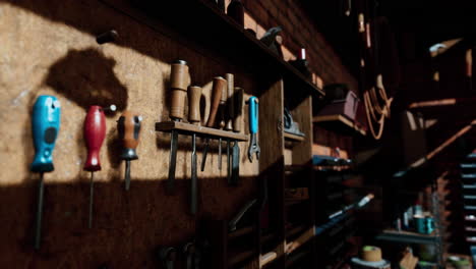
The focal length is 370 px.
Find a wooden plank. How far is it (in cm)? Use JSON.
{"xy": [198, 130], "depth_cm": 86.0}
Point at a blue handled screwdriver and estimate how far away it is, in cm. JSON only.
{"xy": [44, 147], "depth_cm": 60.1}
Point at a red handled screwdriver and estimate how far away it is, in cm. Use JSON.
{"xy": [94, 146], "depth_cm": 67.1}
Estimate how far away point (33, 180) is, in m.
0.625
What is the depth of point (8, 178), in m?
0.597
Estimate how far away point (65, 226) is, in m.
0.665
